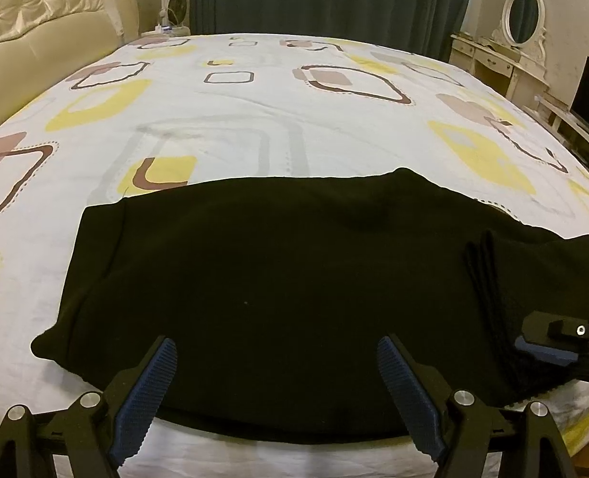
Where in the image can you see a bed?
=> (226, 99)
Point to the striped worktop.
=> no striped worktop in view
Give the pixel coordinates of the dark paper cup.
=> not in view
